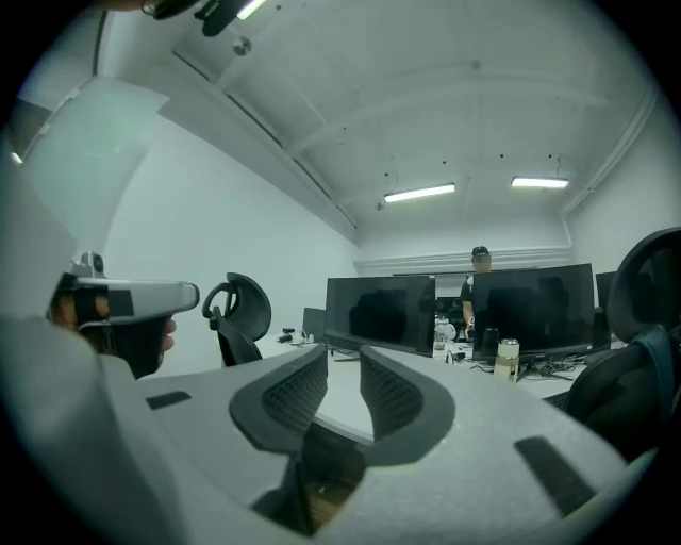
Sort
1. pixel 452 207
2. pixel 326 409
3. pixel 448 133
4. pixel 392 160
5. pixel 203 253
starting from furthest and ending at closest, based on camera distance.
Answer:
1. pixel 452 207
2. pixel 392 160
3. pixel 448 133
4. pixel 203 253
5. pixel 326 409

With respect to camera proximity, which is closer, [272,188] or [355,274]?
[272,188]

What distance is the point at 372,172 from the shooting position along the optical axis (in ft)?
9.380

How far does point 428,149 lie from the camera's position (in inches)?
82.66

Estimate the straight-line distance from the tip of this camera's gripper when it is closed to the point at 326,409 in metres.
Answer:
0.464

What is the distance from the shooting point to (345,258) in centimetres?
369.0

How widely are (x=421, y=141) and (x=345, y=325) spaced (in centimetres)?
287.0

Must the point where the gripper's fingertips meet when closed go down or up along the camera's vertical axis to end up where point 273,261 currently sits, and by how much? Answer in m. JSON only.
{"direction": "up", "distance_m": 0.157}

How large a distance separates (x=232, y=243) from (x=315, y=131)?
203.0cm

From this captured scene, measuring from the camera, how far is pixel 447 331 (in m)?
1.194

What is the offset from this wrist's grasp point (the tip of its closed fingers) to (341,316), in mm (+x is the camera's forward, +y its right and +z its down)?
(795, 0, 221)

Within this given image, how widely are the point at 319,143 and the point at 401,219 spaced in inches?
103.41

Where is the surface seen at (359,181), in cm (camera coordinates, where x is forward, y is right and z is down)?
(314.6, 35.7, -185.6)

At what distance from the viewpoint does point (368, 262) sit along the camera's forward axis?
397.4cm

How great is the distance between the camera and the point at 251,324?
0.408m

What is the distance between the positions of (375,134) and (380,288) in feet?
8.369

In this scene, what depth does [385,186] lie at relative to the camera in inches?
117.98

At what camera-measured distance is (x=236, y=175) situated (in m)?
1.661

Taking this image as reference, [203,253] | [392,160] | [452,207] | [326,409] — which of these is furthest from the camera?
[452,207]

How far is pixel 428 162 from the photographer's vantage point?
2.334 meters

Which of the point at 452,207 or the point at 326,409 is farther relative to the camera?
the point at 452,207

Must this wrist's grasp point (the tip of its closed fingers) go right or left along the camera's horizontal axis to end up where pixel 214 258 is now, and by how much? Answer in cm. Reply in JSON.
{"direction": "left", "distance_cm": 131.4}

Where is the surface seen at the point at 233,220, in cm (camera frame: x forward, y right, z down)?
(161.4, -125.8, -55.8)

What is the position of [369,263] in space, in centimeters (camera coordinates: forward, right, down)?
(397.2, 68.8, -14.1)

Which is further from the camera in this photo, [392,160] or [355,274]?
[355,274]

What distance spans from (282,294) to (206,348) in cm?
112.6

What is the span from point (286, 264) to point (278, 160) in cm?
182.4
